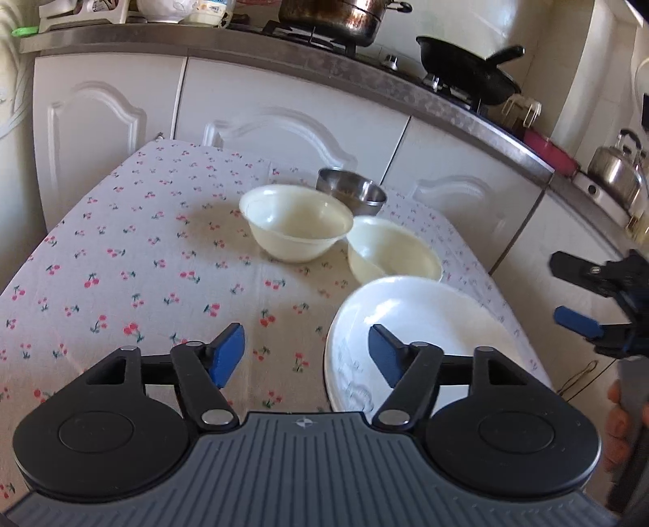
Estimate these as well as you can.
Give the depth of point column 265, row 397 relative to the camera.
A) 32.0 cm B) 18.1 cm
B
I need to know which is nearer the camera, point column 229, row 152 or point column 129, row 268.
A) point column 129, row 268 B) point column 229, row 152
A
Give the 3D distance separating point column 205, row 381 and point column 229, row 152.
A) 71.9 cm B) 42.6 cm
B
